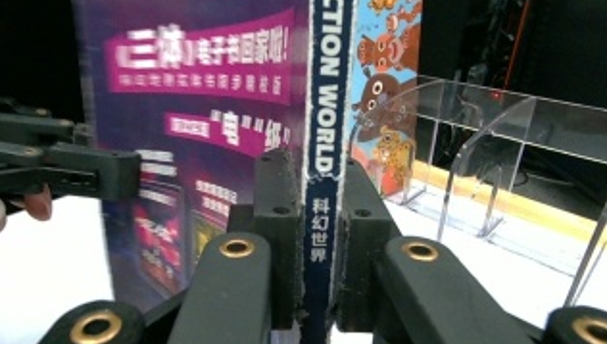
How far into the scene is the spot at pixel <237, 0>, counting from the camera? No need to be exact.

14 centimeters

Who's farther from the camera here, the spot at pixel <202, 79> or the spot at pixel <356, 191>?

the spot at pixel <202, 79>

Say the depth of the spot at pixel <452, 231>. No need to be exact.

40 centimeters

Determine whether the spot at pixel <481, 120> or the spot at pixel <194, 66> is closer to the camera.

the spot at pixel <194, 66>

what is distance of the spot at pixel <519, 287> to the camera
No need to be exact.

33 centimeters

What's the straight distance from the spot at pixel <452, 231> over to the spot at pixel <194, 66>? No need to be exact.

32 centimeters

